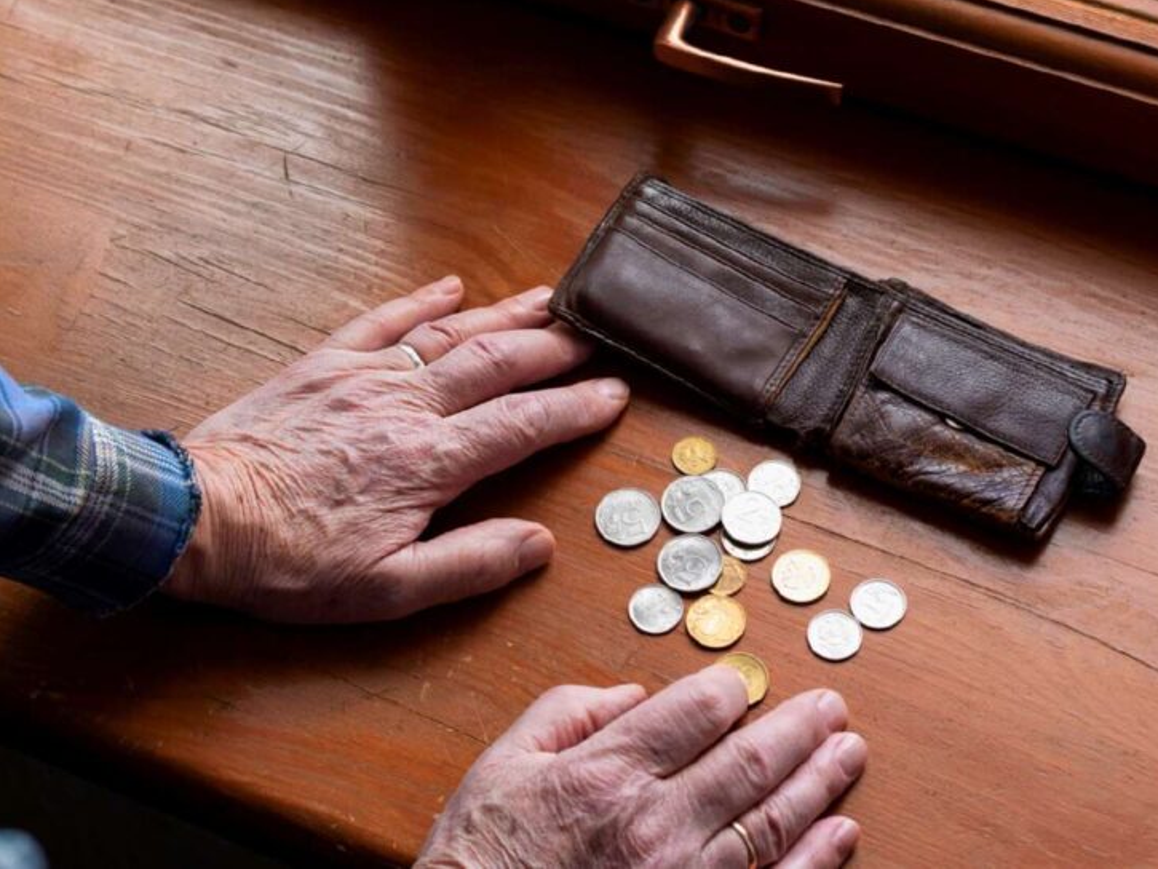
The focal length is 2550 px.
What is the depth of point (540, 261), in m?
1.048
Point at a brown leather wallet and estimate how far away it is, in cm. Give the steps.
Pixel: (847, 363)
Endpoints: (583, 248), (1131, 476)
Span in pixels = √((1131 - 583)² + (476 - 248)²) = 594 px
Actual span ≈ 22.9 cm
Distance from the camera = focal length · actual span / span in pixels = 2550 · 22.9 / 594 = 98.3 cm
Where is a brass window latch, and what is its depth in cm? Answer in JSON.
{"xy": [725, 24], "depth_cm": 106.9}
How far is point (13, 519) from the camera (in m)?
0.910
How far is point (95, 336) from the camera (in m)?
1.056
